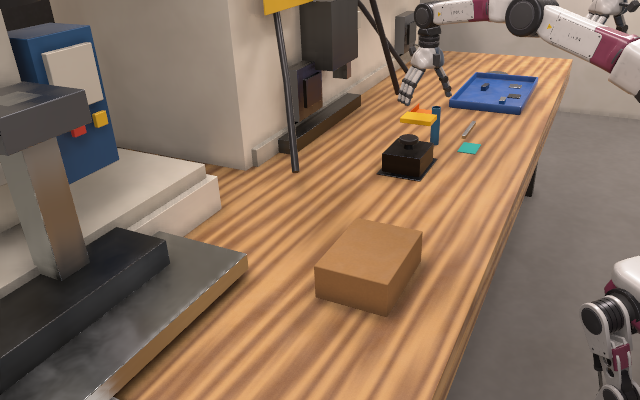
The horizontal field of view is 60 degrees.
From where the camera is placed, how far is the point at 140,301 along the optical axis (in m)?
1.074

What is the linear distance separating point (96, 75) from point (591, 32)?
1051 millimetres

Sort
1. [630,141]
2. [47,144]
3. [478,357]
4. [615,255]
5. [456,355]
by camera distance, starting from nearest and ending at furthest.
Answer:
1. [47,144]
2. [456,355]
3. [478,357]
4. [615,255]
5. [630,141]

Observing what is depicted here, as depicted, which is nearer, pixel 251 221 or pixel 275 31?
pixel 251 221

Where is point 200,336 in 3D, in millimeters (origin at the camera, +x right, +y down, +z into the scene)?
(-230, 263, 1067)

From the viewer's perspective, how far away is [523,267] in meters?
2.473

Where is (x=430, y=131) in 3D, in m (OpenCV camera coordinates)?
(0.376, -0.233, 1.882)

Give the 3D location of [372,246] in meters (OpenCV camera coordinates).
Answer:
(0.112, 0.099, 1.182)

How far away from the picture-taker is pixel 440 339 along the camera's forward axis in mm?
1035

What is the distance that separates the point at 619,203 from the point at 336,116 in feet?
5.898

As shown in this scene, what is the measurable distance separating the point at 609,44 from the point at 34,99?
111.6 centimetres

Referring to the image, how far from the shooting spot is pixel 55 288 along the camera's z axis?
40.15 inches

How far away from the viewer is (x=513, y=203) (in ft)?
4.942

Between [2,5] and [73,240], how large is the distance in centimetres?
45.5

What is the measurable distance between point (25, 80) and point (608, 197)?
291.6cm

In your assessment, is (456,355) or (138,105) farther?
(138,105)

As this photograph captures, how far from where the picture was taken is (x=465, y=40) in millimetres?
4416

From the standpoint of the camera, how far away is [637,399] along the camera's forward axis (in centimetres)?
144.8

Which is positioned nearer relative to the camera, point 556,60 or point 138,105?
point 138,105

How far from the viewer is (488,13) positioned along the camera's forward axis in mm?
1381

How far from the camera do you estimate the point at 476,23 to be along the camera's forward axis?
4.324 meters

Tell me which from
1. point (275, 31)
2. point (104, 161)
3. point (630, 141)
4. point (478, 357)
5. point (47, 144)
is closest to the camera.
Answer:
point (47, 144)

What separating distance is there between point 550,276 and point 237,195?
1517 mm
